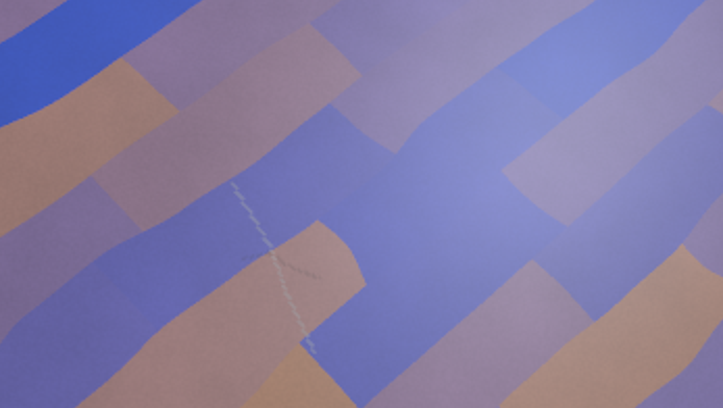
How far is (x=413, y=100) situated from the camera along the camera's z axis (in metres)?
0.239

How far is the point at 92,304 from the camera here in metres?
0.206

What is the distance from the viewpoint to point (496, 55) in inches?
9.75

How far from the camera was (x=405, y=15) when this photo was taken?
250 millimetres

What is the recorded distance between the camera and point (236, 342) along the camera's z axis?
0.206 metres
